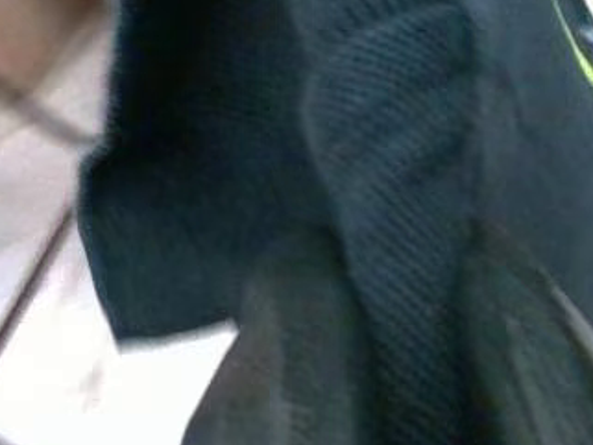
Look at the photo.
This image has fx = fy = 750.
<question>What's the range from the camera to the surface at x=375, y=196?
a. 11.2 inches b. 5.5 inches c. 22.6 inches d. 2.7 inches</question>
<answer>d.</answer>
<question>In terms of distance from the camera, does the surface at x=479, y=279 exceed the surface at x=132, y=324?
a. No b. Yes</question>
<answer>a.</answer>
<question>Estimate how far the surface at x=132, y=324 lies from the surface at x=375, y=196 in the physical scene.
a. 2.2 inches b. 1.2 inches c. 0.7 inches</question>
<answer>a.</answer>
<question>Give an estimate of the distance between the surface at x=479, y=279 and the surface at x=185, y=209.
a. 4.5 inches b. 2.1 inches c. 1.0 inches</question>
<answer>b.</answer>
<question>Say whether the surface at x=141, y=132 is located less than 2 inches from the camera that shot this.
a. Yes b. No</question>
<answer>b.</answer>
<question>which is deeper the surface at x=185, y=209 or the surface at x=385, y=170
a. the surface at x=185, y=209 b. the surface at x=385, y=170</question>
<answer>a.</answer>
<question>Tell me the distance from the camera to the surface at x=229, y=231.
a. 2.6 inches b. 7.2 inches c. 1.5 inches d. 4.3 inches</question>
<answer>d.</answer>
